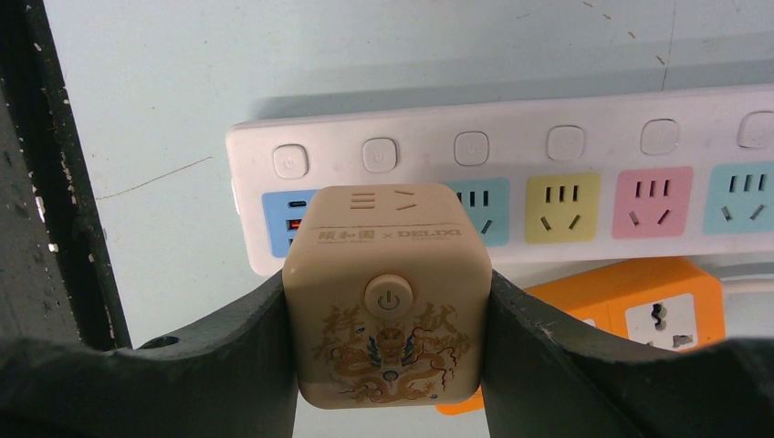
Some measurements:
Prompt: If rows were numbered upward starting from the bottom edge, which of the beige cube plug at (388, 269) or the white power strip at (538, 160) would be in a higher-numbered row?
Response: The white power strip.

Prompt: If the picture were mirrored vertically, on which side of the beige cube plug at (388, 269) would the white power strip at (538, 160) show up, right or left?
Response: Right.

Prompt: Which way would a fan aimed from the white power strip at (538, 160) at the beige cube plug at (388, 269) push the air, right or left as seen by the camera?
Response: Left.

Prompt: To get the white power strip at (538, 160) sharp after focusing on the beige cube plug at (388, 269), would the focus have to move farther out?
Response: Yes.

